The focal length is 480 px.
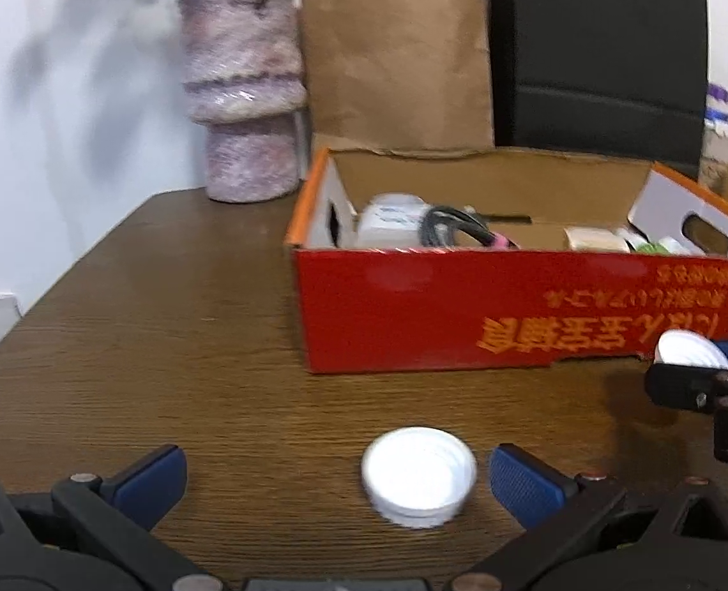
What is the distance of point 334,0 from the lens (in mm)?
464

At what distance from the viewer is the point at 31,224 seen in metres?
0.628

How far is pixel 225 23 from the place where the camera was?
1.318 feet

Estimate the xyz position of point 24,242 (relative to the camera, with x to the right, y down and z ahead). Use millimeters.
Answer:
(-560, -100, 643)

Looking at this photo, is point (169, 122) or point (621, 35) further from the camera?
point (169, 122)

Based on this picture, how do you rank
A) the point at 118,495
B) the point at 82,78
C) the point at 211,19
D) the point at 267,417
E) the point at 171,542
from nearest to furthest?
the point at 118,495, the point at 171,542, the point at 267,417, the point at 211,19, the point at 82,78

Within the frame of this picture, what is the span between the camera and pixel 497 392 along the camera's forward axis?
229 millimetres

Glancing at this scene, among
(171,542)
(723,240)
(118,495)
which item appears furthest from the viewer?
(723,240)

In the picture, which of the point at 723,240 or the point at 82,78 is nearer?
the point at 723,240

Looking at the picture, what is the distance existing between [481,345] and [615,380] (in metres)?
0.081

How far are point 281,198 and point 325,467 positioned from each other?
380 millimetres

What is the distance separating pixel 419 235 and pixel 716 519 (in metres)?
0.222

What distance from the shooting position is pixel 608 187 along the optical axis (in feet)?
1.381

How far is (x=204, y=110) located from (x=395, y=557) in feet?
1.464

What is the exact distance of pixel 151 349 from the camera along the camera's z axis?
26.9cm

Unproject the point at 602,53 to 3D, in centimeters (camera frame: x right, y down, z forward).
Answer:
(26.0, -26.6, 42.2)

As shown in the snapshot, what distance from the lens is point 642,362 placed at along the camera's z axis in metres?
0.243

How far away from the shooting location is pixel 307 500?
0.573 feet

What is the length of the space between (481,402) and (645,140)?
0.430 meters

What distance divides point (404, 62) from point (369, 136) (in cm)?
9.6

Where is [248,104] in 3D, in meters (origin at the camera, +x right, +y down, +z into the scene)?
(-0.113, -0.194, 0.442)

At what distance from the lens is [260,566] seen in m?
0.147
